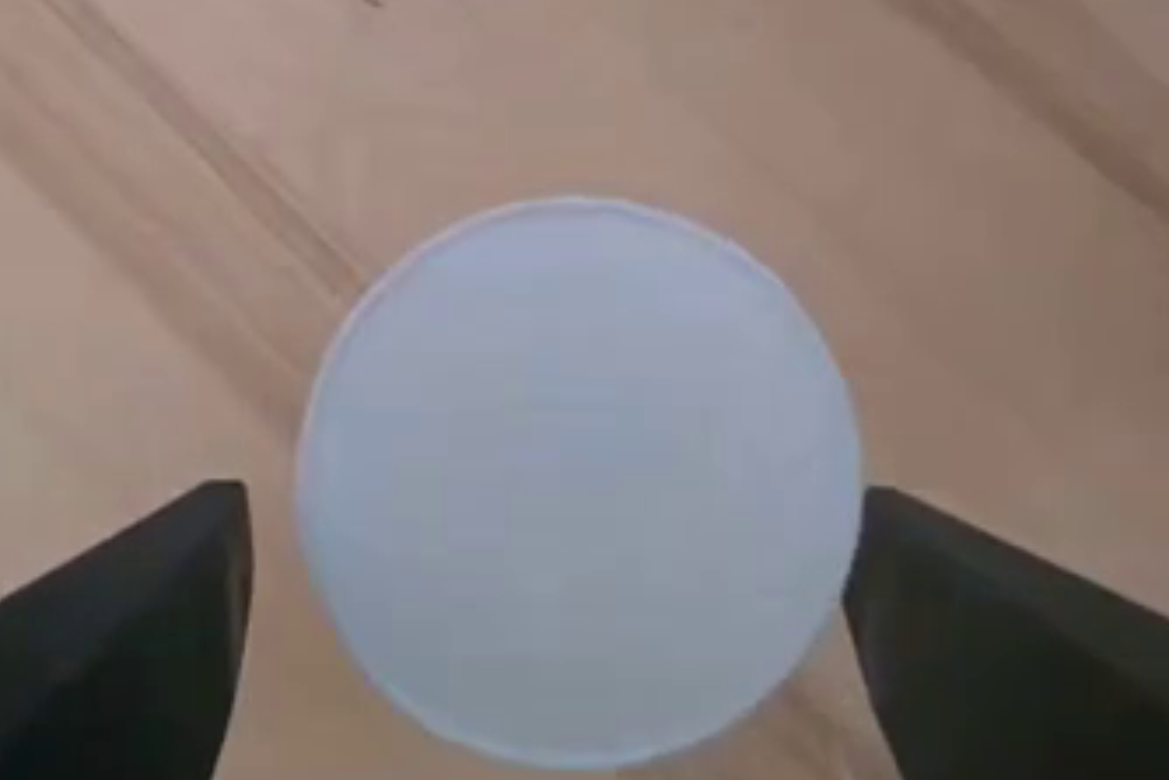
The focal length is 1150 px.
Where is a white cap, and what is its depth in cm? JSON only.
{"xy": [575, 505], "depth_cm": 9.5}
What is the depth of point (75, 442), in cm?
16.3
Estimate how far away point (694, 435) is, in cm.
9.5
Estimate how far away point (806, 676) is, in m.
0.16
